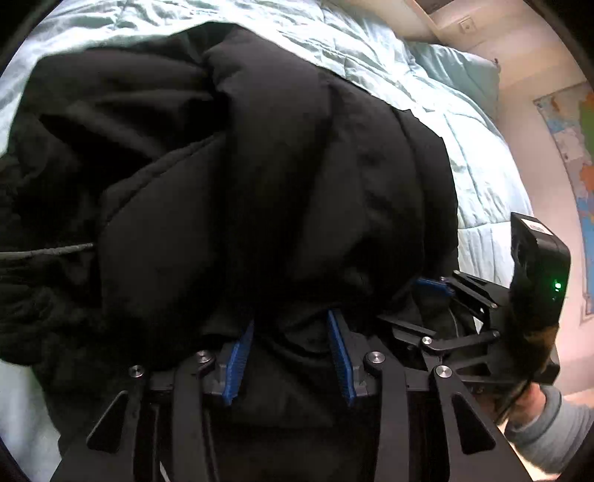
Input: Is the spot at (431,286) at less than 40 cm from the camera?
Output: yes
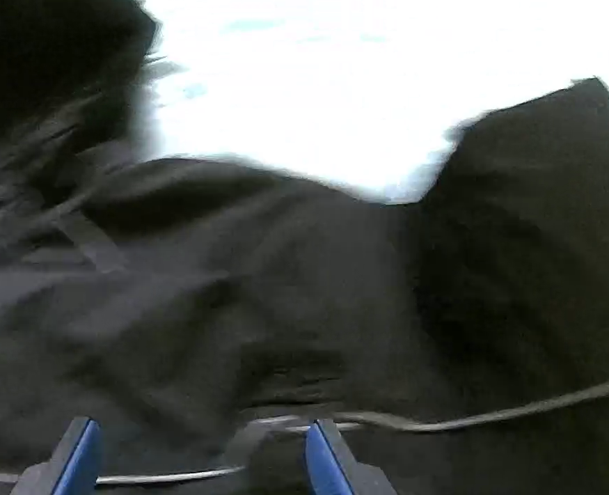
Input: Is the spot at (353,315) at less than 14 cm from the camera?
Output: no
